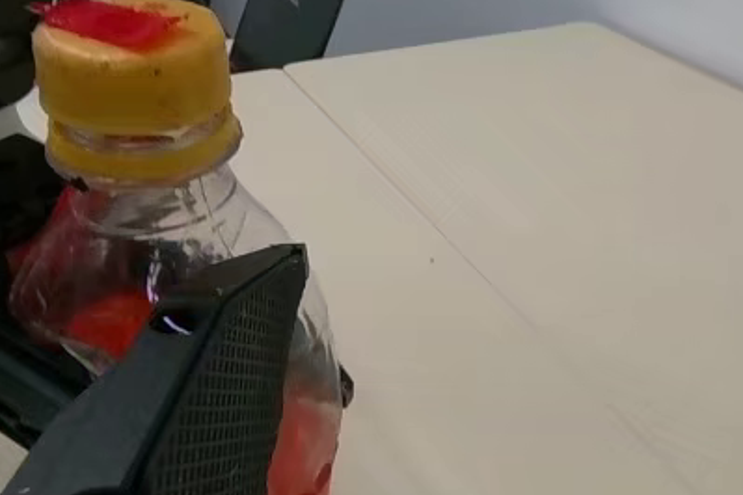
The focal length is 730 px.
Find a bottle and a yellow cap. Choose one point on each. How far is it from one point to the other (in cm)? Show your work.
Bottle: pixel (144, 134), depth ≈ 10.4 cm
Yellow cap: pixel (101, 88), depth ≈ 9.8 cm
Offset in the image plane ≈ 0.7 cm
Depth offset = 10.4 - 9.8 = 0.6 cm
Straight-line distance = sqrt(offset in the image plane^2 + depth offset^2) = sqrt(0.7^2 + 0.6^2) = 0.9 cm
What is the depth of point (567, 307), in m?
0.409
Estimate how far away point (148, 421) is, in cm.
6.2
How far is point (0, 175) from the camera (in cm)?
14.5
